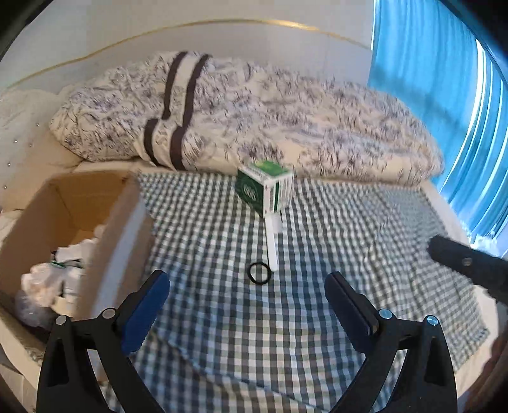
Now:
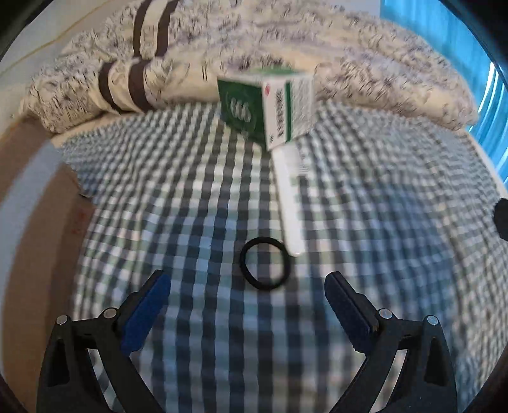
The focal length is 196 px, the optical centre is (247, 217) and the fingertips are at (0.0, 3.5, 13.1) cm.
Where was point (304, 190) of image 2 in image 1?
[280, 240]
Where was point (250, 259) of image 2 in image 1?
[252, 271]
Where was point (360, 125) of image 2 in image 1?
[323, 198]
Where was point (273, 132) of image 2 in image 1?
[267, 208]
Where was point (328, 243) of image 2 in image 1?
[290, 266]
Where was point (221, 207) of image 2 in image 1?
[238, 246]
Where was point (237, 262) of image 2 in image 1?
[246, 272]
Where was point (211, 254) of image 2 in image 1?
[233, 268]
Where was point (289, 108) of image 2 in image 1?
[277, 195]
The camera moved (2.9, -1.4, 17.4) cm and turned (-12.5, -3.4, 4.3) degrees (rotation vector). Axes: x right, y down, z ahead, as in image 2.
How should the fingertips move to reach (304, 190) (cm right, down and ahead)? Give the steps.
In image 1: (280, 240)
Lens distortion: small
Without the rotation = (280, 240) rotated by (12.5, 3.4, -4.3) degrees = (292, 194)
Disparity in x = 292 - 304 = -12 px
Pixels from centre = 292 - 247 = 45 px
Depth = (focal length * move right - pixels from centre * move ahead) / disparity = (196 * 2.9 - 45 * 17.4) / (-12) = (568.4 - 783) / (-12) = -214.6 / (-12) = 17.9 cm
Right of the camera ~ 5.4 cm
Down from the camera ~ -2.5 cm
Offset = (right, down, depth) - fingertips = (5.4, -2.5, 17.9) - (0.0, 3.5, 13.1) = (5.4, -6.0, 4.8) cm
Would the fingertips close on that exact spot? no
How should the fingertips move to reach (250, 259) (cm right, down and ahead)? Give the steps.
In image 1: (252, 271)
Lens distortion: too large to triangulate
Estimated depth ~ 14.5 cm
Right of the camera = (x - centre x) * depth / focal length = (250 - 247) * 14.5 / 196 = 0.2 cm
Down from the camera = (y - centre y) * depth / focal length = (259 - 217) * 14.5 / 196 = 3.1 cm
Offset = (right, down, depth) - fingertips = (0.2, 3.1, 14.5) - (0.0, 3.5, 13.1) = (0.2, -0.4, 1.4) cm
Would the fingertips close on that exact spot? maybe
